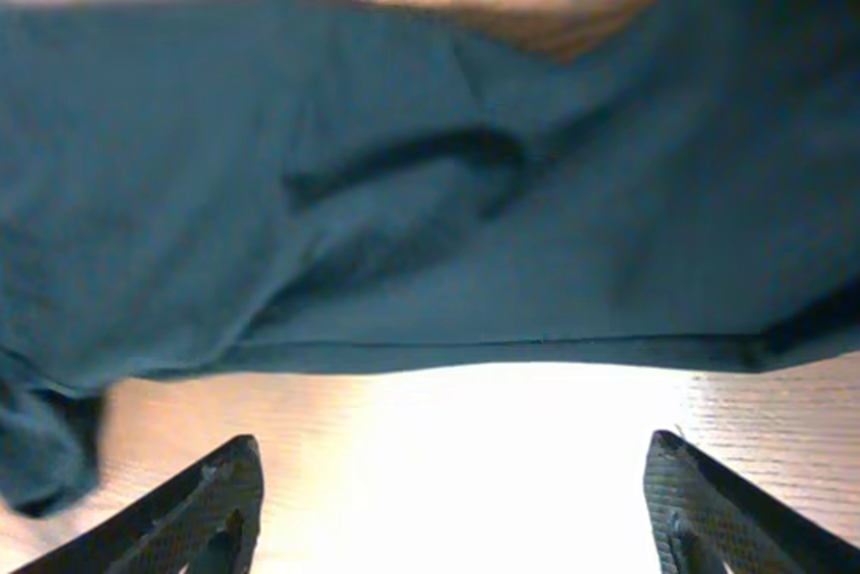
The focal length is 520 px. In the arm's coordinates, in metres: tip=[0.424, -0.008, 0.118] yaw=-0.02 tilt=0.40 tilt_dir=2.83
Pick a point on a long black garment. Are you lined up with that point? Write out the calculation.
Long black garment: at (274, 184)
Spot straight below the gripper: (569, 279)
Error right in the image: about -0.144 m
Error up in the image: about 0.031 m
Image right, in the arm's axes = (cos(yaw), sin(yaw)) = (cos(-0.02), sin(-0.02)) = (1.000, -0.020)
Image up, in the arm's axes = (-sin(yaw), cos(yaw)) = (0.020, 1.000)
Move = error right * image right + error up * image up = -0.144 * (1.000, -0.020) + 0.031 * (0.020, 1.000) = (-0.143, 0.034) m
New position = tip + move = (0.424, -0.008) + (-0.143, 0.034) = (0.281, 0.026) m
Length of the move = sqrt((-0.143)^2 + 0.034^2) = 0.147 m
Lined up (within 0.02 m)? 0.147 >= 0.02, so no
